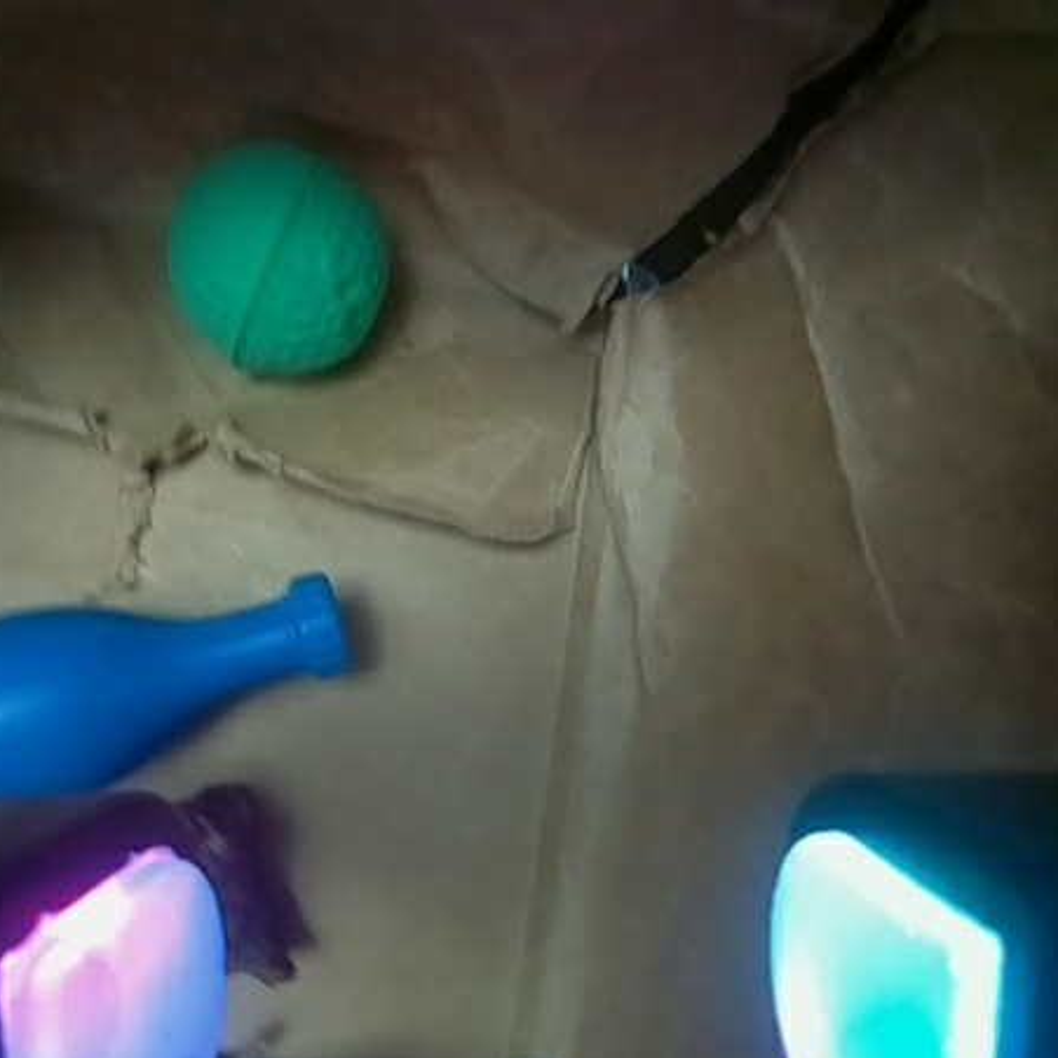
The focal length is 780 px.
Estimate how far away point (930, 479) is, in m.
0.10
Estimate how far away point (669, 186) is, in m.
0.12
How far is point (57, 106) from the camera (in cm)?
13.7
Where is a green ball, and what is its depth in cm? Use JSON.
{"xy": [277, 235], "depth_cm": 12.4}
